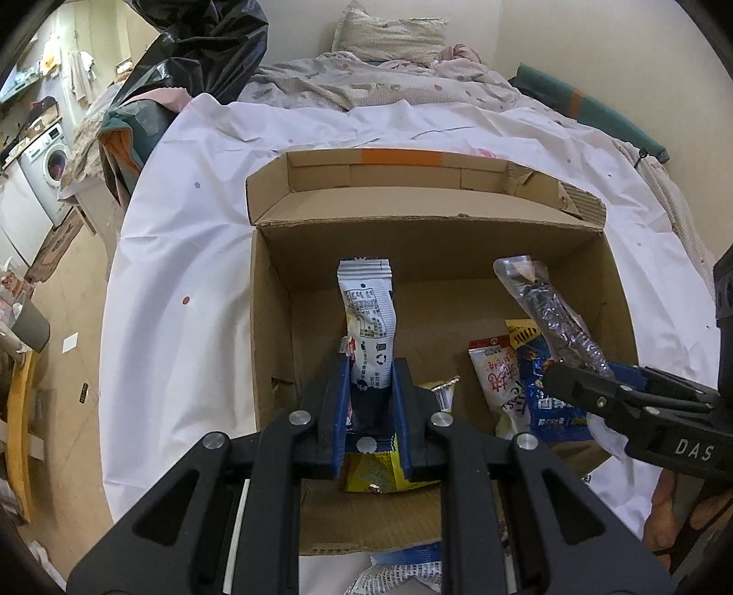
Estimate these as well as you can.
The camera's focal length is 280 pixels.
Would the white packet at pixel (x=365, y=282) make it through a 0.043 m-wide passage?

Yes.

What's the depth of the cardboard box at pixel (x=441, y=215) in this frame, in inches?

6.3

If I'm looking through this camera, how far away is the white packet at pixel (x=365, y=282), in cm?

11.9

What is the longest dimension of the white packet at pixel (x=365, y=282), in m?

0.055

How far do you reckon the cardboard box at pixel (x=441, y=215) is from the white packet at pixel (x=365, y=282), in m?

0.074

